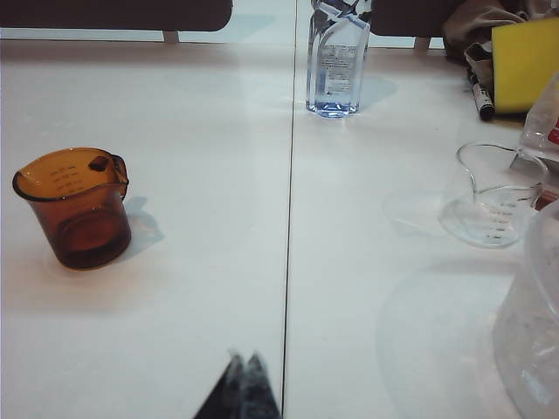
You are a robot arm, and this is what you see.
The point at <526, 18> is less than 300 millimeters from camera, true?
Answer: No.
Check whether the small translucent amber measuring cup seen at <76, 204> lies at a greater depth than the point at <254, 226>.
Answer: No.
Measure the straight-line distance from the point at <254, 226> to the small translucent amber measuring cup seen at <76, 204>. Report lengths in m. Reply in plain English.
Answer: distance from the point at <254, 226> to the small translucent amber measuring cup seen at <76, 204> is roughly 0.122 meters
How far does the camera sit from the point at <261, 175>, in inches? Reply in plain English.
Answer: The range from the camera to the point at <261, 175> is 14.0 inches.
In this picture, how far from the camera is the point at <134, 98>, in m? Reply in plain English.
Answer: The range from the camera to the point at <134, 98> is 0.481 meters.
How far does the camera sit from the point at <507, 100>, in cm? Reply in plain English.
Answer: The point at <507, 100> lies at roughly 43.3 centimeters from the camera.
